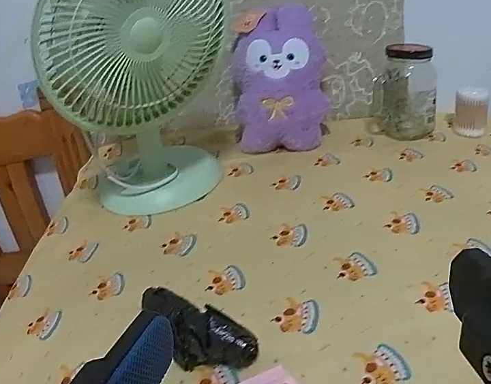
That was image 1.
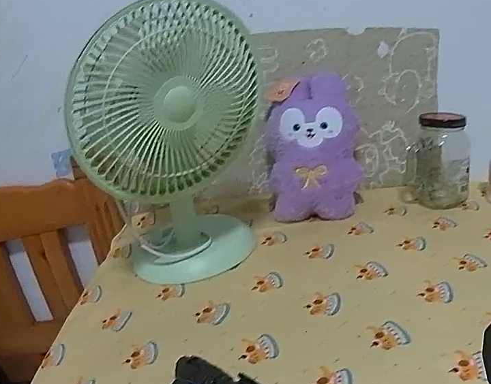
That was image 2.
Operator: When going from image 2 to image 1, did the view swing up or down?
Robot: Down
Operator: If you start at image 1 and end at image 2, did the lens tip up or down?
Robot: Up
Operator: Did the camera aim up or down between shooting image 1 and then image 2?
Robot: Up
